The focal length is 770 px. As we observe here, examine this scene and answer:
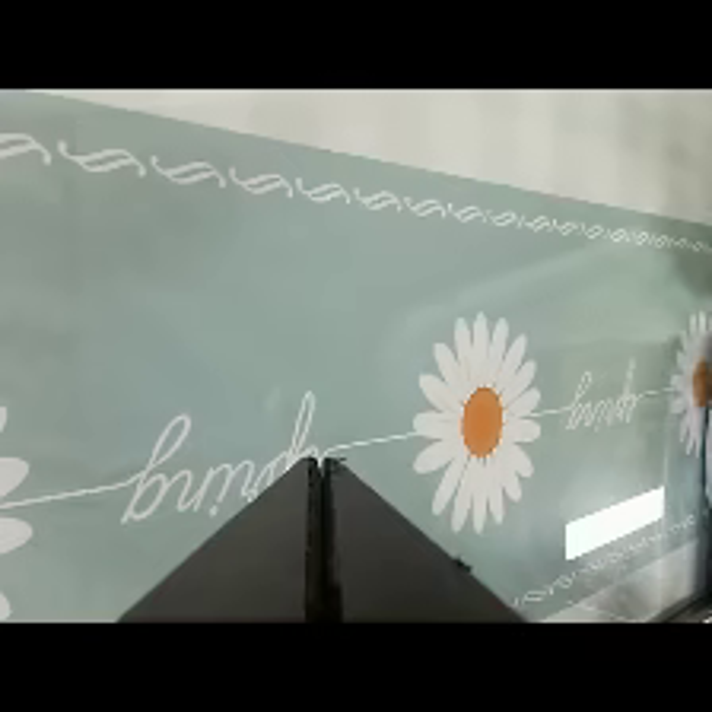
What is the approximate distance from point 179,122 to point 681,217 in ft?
1.50

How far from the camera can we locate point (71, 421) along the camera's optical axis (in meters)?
0.26

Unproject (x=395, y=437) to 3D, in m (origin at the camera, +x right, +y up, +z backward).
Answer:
(0.031, -0.033, -0.369)

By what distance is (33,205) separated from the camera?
9.64 inches

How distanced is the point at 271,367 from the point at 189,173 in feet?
0.27

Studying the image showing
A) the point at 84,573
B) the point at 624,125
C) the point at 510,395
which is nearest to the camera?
the point at 84,573

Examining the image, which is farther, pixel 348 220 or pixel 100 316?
pixel 348 220

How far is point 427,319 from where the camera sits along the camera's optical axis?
15.07 inches

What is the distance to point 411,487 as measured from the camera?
378 mm

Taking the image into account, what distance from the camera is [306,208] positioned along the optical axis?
326 millimetres

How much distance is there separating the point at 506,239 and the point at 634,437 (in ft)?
0.69

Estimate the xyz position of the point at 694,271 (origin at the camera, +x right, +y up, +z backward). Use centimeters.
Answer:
(29.4, 7.9, -62.0)

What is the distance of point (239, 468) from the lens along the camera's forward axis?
0.30m

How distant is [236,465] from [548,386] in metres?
0.24

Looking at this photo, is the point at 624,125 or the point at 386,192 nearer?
the point at 386,192

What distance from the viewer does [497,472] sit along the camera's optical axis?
431 mm

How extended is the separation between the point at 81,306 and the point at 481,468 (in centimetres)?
24.5

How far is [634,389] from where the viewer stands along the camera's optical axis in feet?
1.80

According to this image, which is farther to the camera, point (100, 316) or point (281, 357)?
point (281, 357)

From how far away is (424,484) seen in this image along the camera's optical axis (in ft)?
1.26

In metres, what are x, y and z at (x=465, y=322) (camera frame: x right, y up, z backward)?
(0.071, 0.024, -0.405)

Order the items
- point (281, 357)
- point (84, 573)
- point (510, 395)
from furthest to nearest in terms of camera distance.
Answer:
1. point (510, 395)
2. point (281, 357)
3. point (84, 573)

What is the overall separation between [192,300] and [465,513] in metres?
0.20
